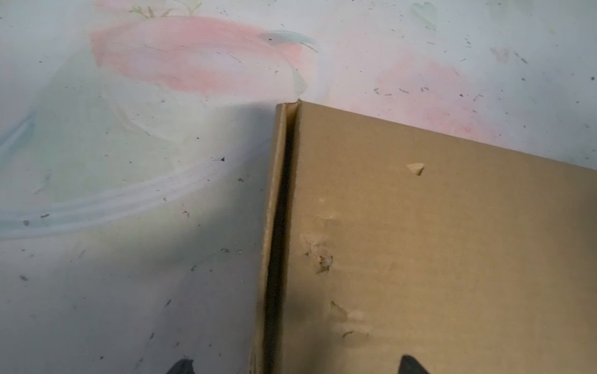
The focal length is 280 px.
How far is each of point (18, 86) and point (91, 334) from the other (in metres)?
0.162

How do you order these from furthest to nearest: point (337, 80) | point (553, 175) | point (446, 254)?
point (337, 80), point (553, 175), point (446, 254)

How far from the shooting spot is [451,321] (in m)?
0.143

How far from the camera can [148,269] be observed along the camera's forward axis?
16.3cm

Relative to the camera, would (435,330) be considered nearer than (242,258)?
Yes

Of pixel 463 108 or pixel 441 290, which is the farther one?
pixel 463 108

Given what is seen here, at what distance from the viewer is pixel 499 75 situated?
338 mm

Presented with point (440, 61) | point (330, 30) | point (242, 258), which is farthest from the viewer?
point (440, 61)

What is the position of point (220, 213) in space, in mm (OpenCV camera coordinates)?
(-53, 18, 187)

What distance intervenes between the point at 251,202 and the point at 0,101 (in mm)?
172

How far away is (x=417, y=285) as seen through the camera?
0.146m

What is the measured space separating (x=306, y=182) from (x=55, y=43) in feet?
0.693

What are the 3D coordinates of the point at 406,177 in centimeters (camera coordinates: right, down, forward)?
(6.6, -0.5, 17.2)

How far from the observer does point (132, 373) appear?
14.0 cm

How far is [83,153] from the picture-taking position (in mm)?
180

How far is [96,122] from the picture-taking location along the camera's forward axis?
19.1 cm

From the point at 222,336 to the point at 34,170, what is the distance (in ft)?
0.491

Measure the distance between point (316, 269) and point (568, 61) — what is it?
47.5 cm

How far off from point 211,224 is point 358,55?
0.698ft

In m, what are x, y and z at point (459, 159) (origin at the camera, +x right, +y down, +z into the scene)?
(0.108, -0.016, 0.190)

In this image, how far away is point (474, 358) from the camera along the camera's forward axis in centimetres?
13.8

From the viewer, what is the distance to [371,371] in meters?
0.124
